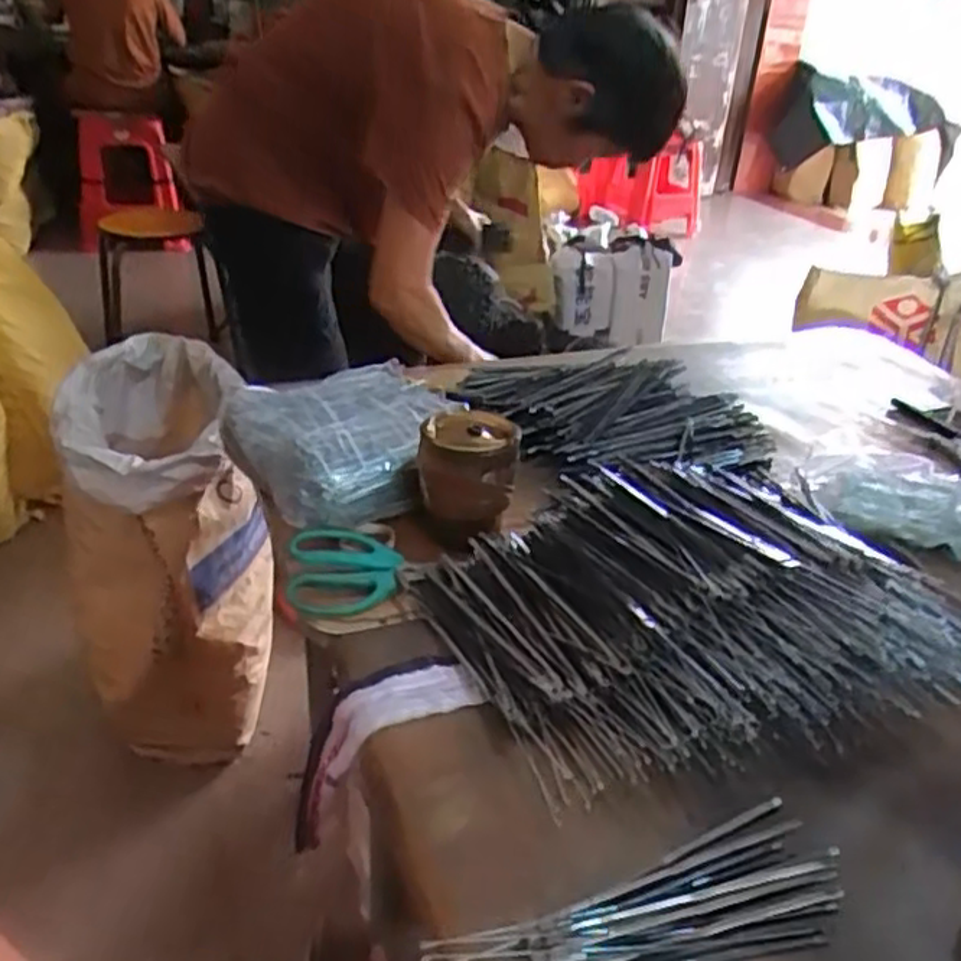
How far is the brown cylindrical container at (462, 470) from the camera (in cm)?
75.6
